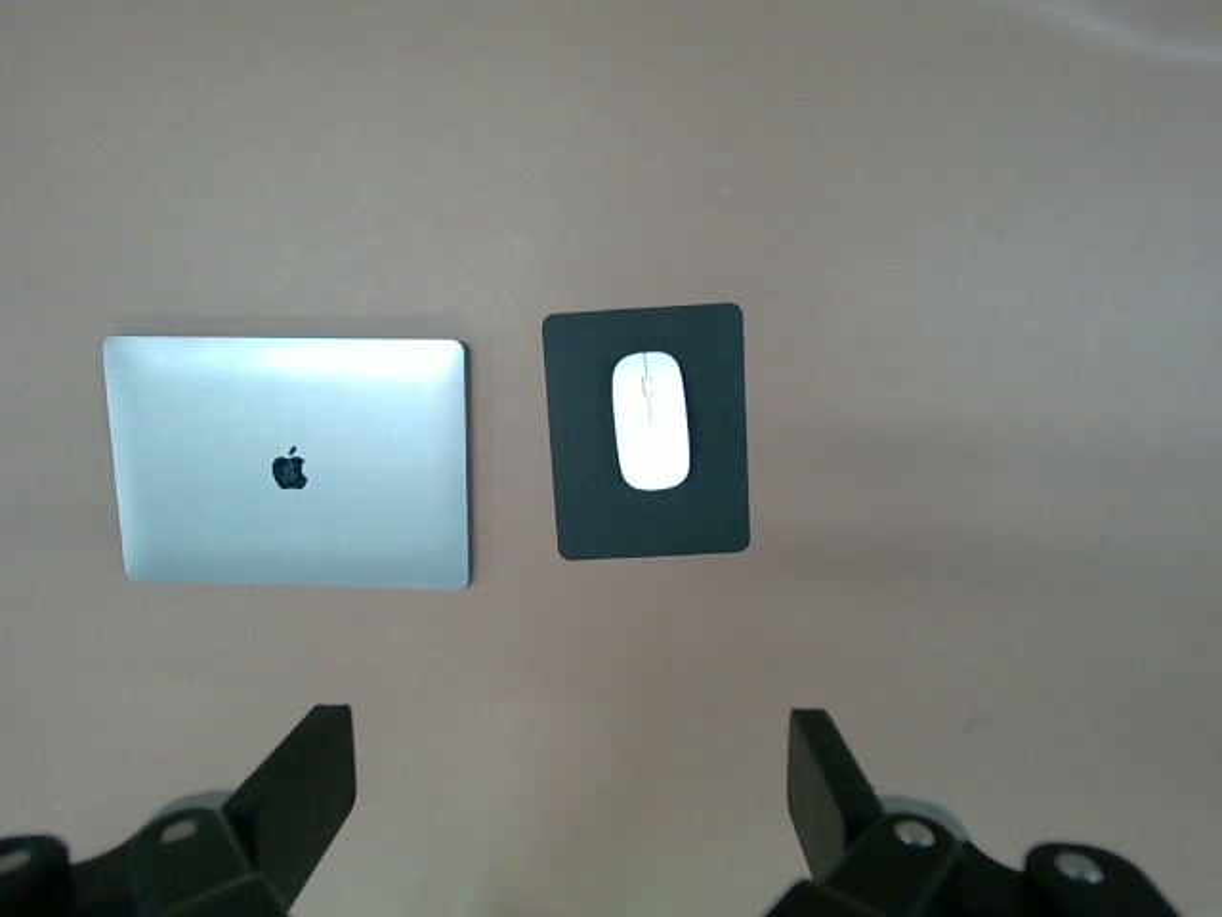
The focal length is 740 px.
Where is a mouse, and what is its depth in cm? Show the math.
Position in the image: (652, 419)
Edge pixels: (644, 351), (657, 490)
Size in the image = √((657 - 644)² + (490 - 351)²) = 140 px
True size ≈ 11.3 cm
Distance = focal length × true size / size in the image = 740 × 11.3 / 140 = 59.7 cm
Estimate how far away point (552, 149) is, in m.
0.59
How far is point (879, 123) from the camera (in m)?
0.58
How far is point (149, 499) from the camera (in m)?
0.63
